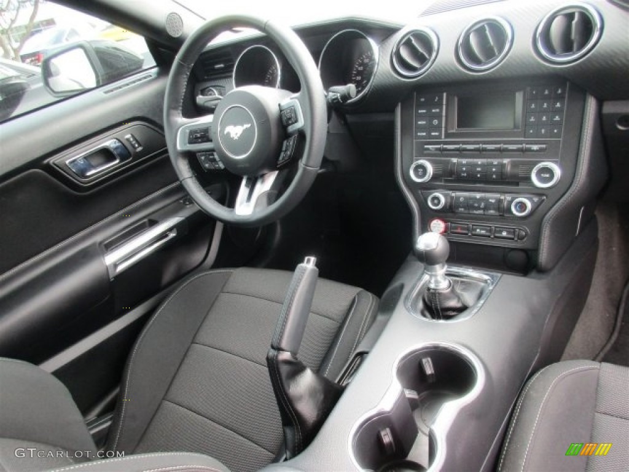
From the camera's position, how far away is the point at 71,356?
1304mm

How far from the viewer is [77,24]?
1.51 m

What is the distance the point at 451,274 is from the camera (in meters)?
1.22

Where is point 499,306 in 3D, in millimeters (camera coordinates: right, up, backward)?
(380, -144, -1062)

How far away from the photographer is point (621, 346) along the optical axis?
5.01ft

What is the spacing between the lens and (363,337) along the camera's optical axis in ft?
3.81

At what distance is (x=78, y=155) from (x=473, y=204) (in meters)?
1.02

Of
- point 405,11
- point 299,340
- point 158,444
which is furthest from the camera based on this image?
point 405,11

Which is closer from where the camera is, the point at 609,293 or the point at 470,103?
the point at 470,103

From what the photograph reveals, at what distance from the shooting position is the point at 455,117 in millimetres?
1239

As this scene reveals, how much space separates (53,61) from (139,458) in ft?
4.72

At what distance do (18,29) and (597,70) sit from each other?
1.55 metres

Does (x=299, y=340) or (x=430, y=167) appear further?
(x=430, y=167)

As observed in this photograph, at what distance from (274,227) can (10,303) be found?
2.98 ft

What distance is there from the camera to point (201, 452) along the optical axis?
1071 mm

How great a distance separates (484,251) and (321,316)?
16.8 inches

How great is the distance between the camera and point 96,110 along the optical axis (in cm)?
145

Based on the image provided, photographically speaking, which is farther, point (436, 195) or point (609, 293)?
point (609, 293)

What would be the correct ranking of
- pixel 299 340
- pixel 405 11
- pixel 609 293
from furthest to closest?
1. pixel 609 293
2. pixel 405 11
3. pixel 299 340

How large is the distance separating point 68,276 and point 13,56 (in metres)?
0.72

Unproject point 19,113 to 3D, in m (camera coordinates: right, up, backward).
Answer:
(-0.79, 0.33, -1.38)

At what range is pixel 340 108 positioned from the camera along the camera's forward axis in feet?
4.83

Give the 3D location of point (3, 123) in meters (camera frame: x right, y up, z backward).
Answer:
(-0.80, 0.29, -1.33)
